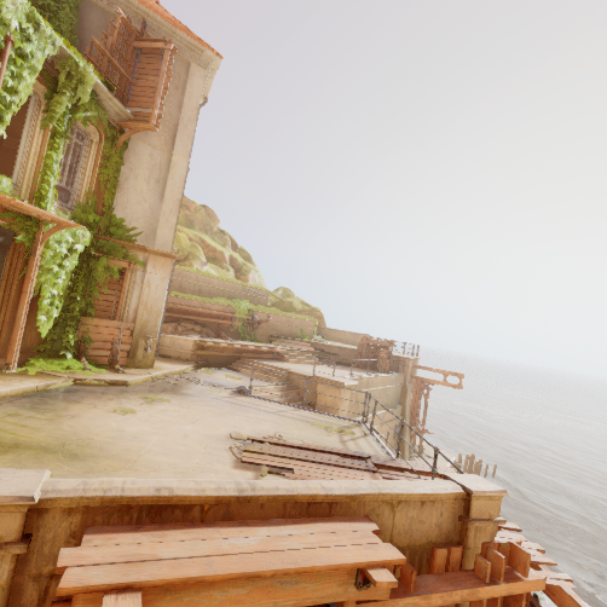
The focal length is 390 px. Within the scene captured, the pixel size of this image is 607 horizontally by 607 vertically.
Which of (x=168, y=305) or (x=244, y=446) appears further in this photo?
(x=168, y=305)

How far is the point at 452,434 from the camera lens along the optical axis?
49398 mm

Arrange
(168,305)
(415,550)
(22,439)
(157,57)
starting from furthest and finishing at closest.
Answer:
1. (168,305)
2. (157,57)
3. (22,439)
4. (415,550)

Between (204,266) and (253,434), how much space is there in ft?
65.8

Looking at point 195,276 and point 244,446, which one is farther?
point 195,276

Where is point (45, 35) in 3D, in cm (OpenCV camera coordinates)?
(-652, -676, 942)

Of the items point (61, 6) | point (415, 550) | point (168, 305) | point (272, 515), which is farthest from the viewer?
point (168, 305)

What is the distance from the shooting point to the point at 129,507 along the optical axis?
343cm

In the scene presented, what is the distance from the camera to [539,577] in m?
4.87

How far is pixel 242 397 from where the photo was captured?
13.5 meters

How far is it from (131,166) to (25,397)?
28.9ft

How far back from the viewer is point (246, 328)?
23.6 m

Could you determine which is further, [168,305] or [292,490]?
[168,305]

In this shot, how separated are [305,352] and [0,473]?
21.1m

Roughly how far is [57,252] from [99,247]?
193cm

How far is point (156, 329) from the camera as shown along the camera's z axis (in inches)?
591

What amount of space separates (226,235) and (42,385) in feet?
98.1

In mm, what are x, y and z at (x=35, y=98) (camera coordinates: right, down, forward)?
(-7566, -5791, 10591)

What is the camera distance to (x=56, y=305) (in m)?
11.9

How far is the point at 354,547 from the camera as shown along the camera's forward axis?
3623 millimetres

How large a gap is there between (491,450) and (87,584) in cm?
5010

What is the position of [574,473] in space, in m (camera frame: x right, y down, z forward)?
(28.09, 17.54, 41.25)

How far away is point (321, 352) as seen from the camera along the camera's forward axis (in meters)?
25.6
